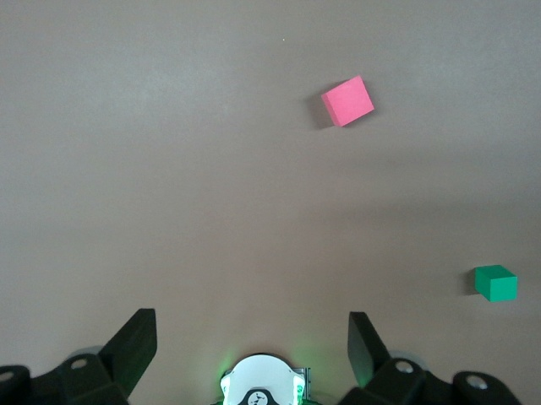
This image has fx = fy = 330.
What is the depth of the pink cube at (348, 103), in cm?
51.7
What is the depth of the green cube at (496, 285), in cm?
65.1
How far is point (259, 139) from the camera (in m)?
0.598
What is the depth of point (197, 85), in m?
0.575
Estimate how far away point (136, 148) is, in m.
0.607
